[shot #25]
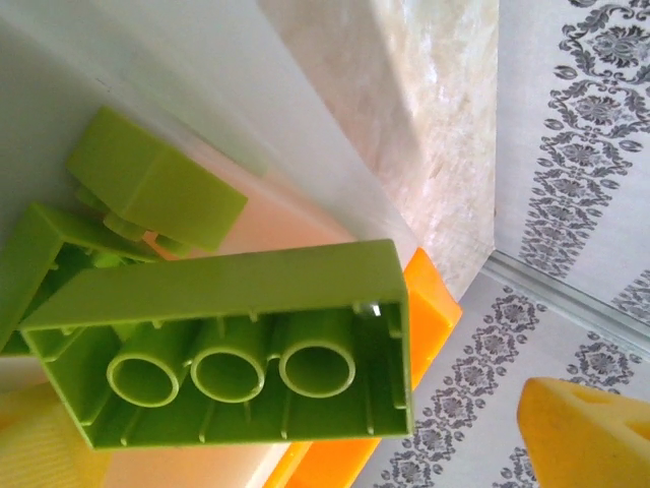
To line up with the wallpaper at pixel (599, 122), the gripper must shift right.
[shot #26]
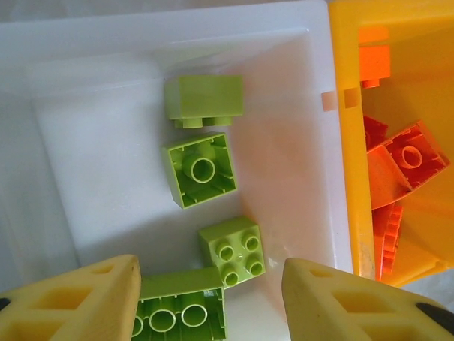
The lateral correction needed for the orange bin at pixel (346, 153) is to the right.
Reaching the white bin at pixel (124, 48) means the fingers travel two centimetres left, six centimetres up and two centimetres forward.
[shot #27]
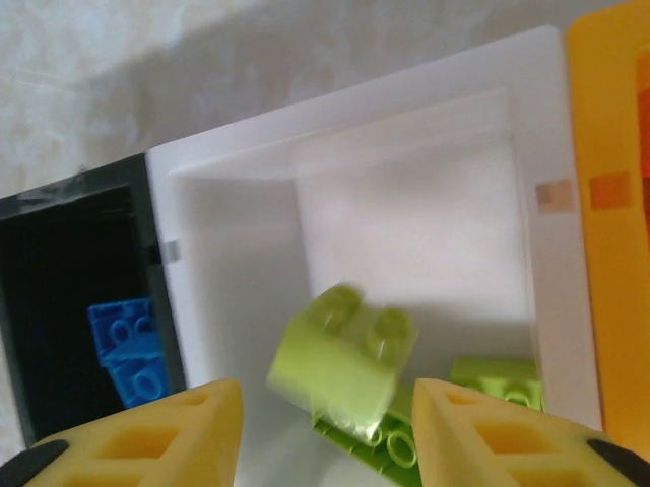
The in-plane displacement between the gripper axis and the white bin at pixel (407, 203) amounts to four centimetres right and one centimetre up.
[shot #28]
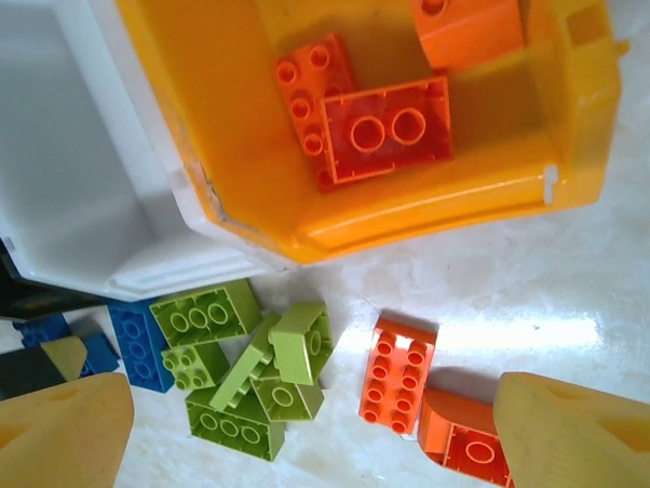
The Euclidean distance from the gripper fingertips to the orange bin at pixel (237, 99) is eleven centimetres.
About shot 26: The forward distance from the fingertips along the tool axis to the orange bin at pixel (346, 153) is three centimetres.
